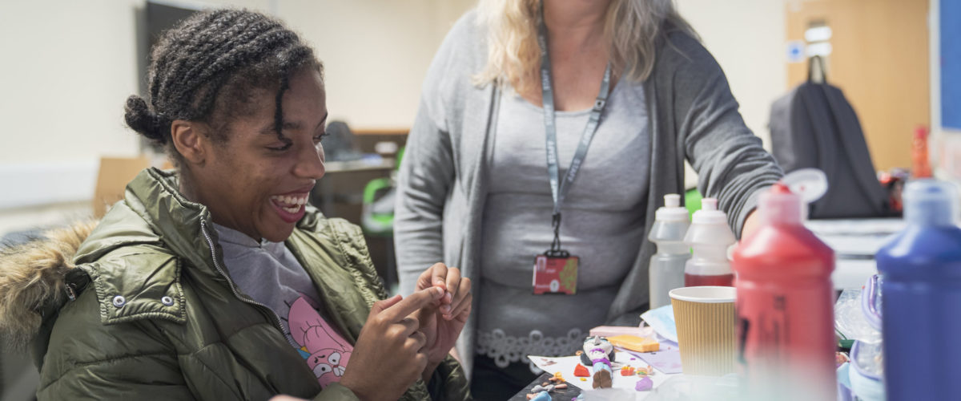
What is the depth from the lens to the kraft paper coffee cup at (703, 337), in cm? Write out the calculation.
Edge pixels: (703, 286), (703, 376)
Actual span across the view ≈ 10.6 cm
Apparent span = 376 − 286 = 90 px
Focal length ≈ 710 px
Depth = focal length × actual span ÷ apparent span = 710 × 10.6 ÷ 90 = 83.6 cm
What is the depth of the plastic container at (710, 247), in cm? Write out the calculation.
Edge pixels: (710, 198), (710, 286)
Actual span across the view ≈ 13.2 cm
Apparent span = 286 − 198 = 88 px
Depth = focal length × actual span ÷ apparent span = 710 × 13.2 ÷ 88 = 106.5 cm
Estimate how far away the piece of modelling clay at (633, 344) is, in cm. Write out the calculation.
Edge pixels: (607, 339), (659, 347)
Actual span across the view ≈ 7.7 cm
Apparent span = √((659 − 607)² + (347 − 339)²) = 53 px
Depth = focal length × actual span ÷ apparent span = 710 × 7.7 ÷ 53 = 103.2 cm
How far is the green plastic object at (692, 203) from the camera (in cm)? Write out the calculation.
Edge pixels: (692, 187), (692, 215)
Actual span across the view ≈ 7.2 cm
Apparent span = 215 − 187 = 28 px
Depth = focal length × actual span ÷ apparent span = 710 × 7.2 ÷ 28 = 182.6 cm
